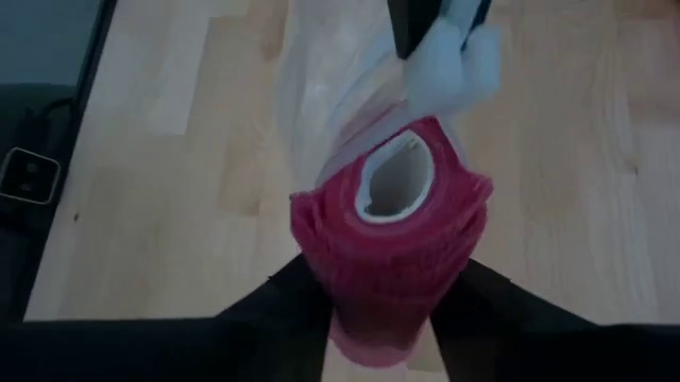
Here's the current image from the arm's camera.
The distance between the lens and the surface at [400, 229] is 7 cm.
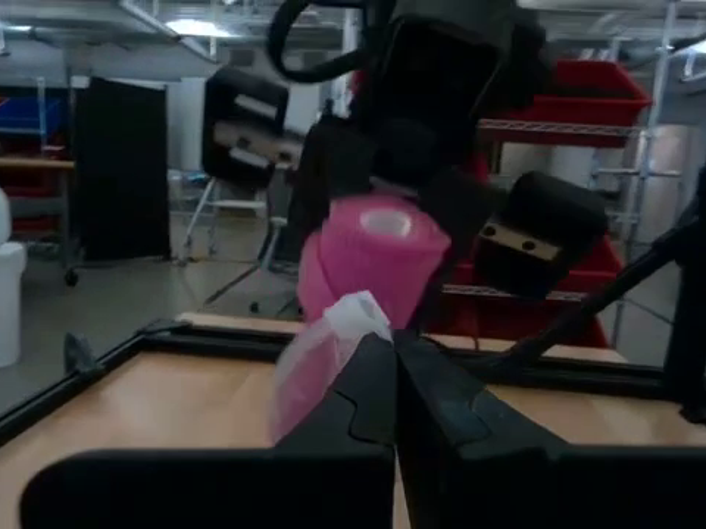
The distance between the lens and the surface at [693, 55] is 434 cm.
